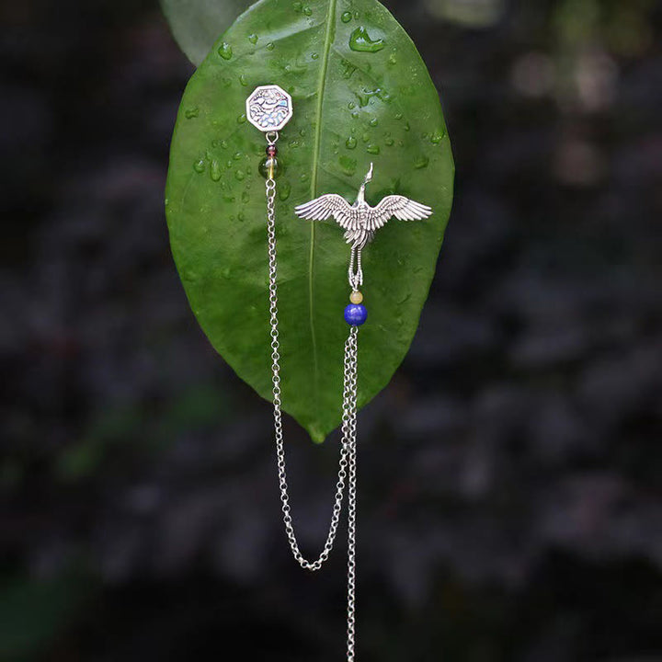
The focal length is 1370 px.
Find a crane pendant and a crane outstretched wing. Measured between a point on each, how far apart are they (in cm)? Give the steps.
Crane pendant: at (360, 219), depth ≈ 32.8 cm
Crane outstretched wing: at (396, 211), depth ≈ 32.6 cm
Offset across the image ≈ 0.9 cm
Depth offset = 32.8 − 32.6 = 0.2 cm
Distance = √(offset across the image² + depth offset²) = √(0.9² + 0.2²) = 0.9 cm
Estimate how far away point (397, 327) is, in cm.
34.6
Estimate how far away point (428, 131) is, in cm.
32.3
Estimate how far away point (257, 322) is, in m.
0.347
